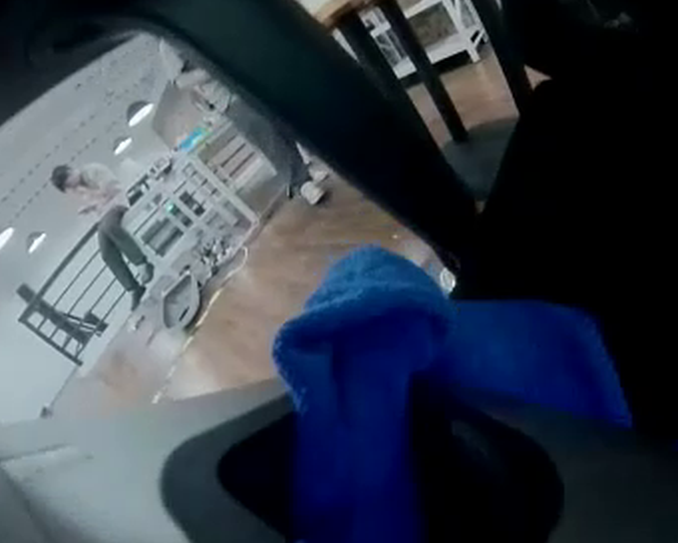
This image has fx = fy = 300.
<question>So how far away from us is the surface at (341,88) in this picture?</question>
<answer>~12.8 cm</answer>
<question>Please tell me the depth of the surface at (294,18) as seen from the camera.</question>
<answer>~10.5 cm</answer>
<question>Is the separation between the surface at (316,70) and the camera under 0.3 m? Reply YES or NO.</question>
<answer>YES</answer>
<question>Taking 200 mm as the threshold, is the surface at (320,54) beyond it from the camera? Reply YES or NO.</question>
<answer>NO</answer>
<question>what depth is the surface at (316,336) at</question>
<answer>~8.9 cm</answer>
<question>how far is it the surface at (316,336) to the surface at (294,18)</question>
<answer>~13.0 cm</answer>
